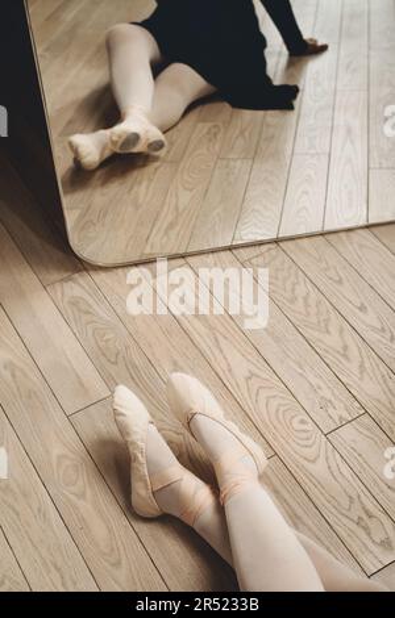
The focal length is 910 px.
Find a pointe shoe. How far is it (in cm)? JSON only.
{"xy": [138, 467], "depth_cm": 139.9}
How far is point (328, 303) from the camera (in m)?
1.680
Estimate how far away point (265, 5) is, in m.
1.649
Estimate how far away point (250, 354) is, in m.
1.605
